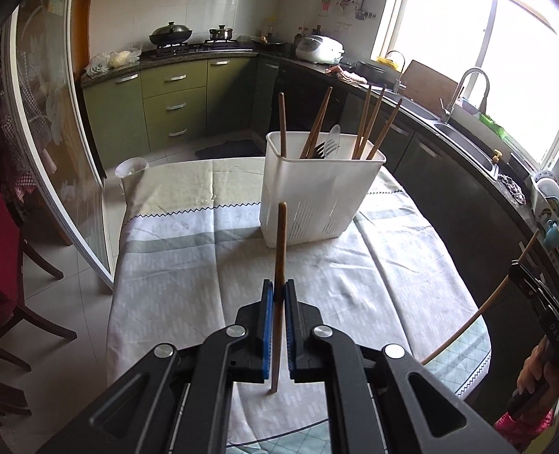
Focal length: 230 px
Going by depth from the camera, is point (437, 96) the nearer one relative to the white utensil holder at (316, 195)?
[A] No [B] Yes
A
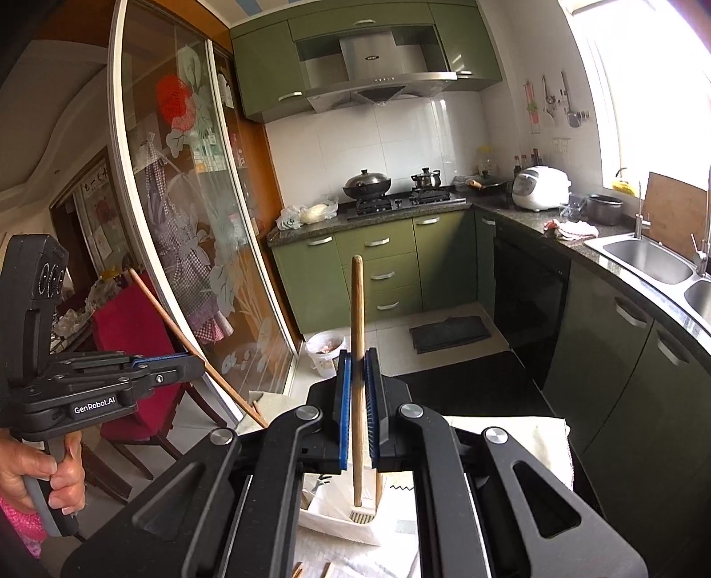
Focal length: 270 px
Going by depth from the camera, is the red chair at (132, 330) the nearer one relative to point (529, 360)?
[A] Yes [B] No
A
